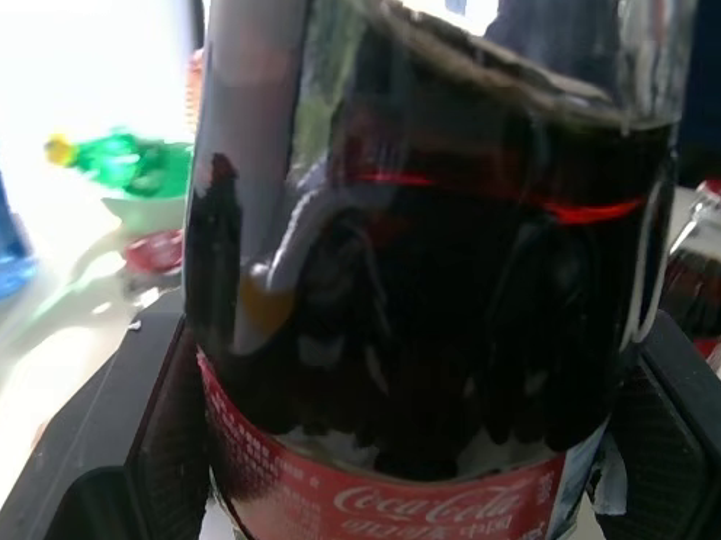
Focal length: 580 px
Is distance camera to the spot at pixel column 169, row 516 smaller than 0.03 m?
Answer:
no
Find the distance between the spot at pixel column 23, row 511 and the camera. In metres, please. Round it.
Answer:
0.05
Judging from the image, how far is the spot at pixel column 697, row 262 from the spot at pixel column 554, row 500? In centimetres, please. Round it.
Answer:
27
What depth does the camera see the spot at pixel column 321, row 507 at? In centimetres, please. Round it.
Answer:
6
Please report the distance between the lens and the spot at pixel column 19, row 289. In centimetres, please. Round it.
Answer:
46
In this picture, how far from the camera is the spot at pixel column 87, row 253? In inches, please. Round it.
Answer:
20
